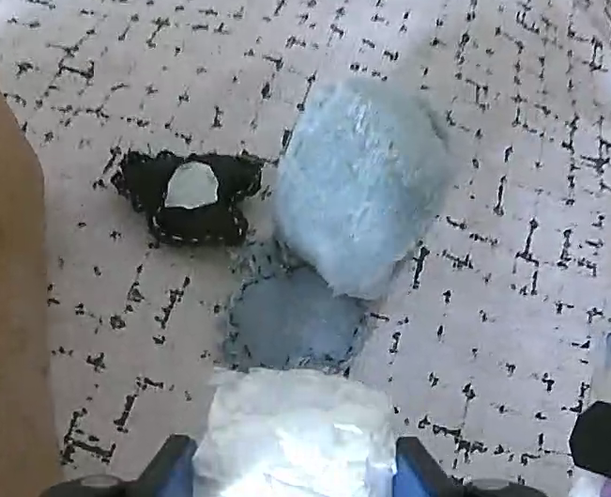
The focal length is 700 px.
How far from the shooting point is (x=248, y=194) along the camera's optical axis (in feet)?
1.038

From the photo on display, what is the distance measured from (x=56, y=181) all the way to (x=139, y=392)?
0.379 feet

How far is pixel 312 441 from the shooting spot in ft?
0.426

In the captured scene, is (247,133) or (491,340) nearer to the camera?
(491,340)

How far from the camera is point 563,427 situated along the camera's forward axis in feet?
0.983

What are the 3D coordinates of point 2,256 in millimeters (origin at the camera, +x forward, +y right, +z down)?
(216, -100, 2)

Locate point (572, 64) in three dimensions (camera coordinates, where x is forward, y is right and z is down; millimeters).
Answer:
(447, 184, -129)

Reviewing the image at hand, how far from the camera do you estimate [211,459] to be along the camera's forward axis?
130mm

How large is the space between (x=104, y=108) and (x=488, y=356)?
0.228 m

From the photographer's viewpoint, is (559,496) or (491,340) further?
(491,340)

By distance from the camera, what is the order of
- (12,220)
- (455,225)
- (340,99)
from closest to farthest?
(12,220)
(340,99)
(455,225)

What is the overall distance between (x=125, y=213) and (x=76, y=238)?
2.6 centimetres

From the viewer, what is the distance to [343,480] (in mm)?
128

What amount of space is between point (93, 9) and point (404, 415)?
0.299 m

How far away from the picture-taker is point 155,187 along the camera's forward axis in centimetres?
31.5

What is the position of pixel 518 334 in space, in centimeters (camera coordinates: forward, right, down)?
(32.3, 10.2, 4.1)

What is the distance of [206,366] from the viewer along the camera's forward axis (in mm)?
284

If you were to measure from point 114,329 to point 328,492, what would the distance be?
181 mm

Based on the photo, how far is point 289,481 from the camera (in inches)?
5.02

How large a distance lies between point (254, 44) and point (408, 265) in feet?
0.521

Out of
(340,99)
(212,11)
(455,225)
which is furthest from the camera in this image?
(212,11)

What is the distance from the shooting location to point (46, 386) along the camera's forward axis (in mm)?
239
